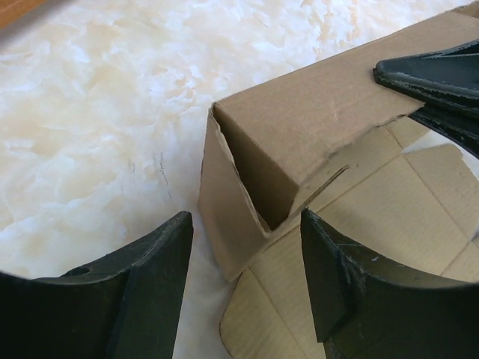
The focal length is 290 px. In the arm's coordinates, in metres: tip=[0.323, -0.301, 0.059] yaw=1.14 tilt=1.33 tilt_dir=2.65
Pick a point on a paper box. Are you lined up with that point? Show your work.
Paper box: pixel (314, 119)
Where the gripper would land, going straight down: (245, 217)
Offset right in the picture ≈ 0.013 m
Offset up in the picture ≈ 0.020 m
Picture right, in the arm's axes = (cos(yaw), sin(yaw)) = (cos(1.14), sin(1.14)) = (0.418, 0.909)
Picture up, in the arm's axes = (-sin(yaw), cos(yaw)) = (-0.909, 0.418)
Move = offset right · picture right + offset up · picture up = 0.013 · (0.418, 0.909) + 0.020 · (-0.909, 0.418) = (-0.013, 0.020) m
Goal = tip + move = (0.323, -0.301) + (-0.013, 0.020) = (0.310, -0.281) m
Length of the move = √((-0.013)² + 0.020²) = 0.024 m
Lined up (within 0.02 m)? 0.024 ≥ 0.02, so no
